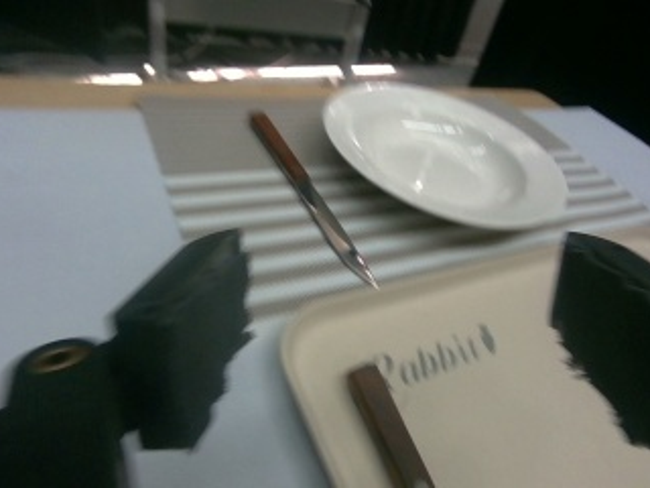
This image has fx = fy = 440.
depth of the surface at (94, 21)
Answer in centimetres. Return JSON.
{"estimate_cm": 145.6}

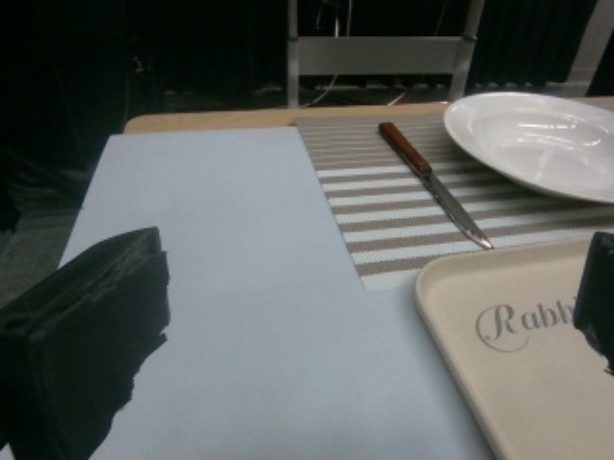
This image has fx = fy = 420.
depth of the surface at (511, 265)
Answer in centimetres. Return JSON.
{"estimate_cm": 27.0}

